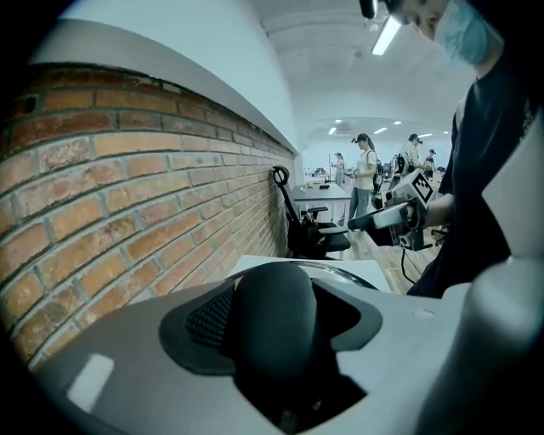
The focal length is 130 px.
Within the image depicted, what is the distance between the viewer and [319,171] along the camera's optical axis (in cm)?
376.3

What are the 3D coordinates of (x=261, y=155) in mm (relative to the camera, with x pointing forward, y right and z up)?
(900, -75, 464)

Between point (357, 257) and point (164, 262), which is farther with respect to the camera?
point (357, 257)

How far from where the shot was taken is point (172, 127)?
0.265 m

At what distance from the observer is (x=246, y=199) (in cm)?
69.1

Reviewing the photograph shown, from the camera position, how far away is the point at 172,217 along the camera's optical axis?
0.968ft

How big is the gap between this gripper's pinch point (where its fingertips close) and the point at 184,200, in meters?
0.359

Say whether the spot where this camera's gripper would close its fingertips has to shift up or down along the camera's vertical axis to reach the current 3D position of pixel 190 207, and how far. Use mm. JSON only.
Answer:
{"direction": "up", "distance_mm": 82}

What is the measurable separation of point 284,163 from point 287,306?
1776 mm

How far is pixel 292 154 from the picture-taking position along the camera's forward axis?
247.8cm

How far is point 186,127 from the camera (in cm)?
31.0

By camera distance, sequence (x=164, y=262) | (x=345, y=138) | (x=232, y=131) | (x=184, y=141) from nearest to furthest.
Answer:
1. (x=164, y=262)
2. (x=184, y=141)
3. (x=232, y=131)
4. (x=345, y=138)

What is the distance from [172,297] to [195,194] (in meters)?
0.372

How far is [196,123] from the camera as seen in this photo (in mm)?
345

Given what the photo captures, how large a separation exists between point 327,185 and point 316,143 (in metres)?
2.489

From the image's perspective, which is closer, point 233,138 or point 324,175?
point 233,138

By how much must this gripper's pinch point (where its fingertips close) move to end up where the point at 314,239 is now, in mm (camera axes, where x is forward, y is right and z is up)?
(1017, 380, -149)

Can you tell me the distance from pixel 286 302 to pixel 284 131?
1.318m

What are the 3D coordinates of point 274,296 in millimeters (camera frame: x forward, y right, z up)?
(86, 2, -59)

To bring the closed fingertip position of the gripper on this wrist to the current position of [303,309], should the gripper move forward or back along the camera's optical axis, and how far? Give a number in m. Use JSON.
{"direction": "back", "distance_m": 0.031}

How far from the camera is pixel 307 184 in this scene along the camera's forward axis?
7.861ft

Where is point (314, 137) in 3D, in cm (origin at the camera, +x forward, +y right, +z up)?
(359.2, 138.6, 255.7)

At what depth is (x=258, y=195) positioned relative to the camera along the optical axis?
0.841 metres

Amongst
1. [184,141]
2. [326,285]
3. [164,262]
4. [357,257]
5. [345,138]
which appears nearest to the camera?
[326,285]

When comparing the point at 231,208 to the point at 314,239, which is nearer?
the point at 231,208

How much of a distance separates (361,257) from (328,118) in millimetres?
2689

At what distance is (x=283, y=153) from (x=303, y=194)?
636mm
